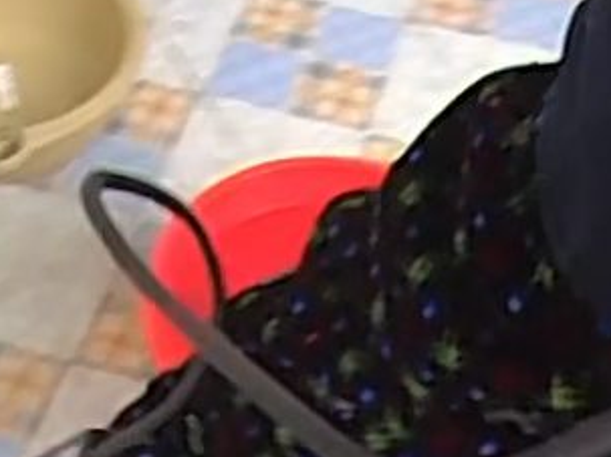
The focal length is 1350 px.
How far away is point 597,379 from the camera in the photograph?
1.067 ft

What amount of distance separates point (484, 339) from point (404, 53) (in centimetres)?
139.1

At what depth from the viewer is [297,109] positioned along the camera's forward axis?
1638 millimetres

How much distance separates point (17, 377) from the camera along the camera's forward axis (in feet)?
4.574

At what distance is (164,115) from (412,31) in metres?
0.345

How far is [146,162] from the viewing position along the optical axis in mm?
1594

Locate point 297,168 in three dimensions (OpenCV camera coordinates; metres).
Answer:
(-0.007, -0.054, 1.219)

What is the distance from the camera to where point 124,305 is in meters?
1.456

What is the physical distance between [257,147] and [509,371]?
1.282 meters

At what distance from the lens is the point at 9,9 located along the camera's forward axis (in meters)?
1.647

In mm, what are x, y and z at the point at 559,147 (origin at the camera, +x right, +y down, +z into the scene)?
(58, -18, 314)

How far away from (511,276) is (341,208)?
8.5cm

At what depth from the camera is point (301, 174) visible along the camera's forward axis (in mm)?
1223

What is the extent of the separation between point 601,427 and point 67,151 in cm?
136.2

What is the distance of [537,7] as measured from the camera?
69.81 inches

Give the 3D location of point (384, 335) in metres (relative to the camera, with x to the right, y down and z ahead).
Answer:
(0.021, 0.029, 0.369)

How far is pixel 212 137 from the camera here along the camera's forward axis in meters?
1.609
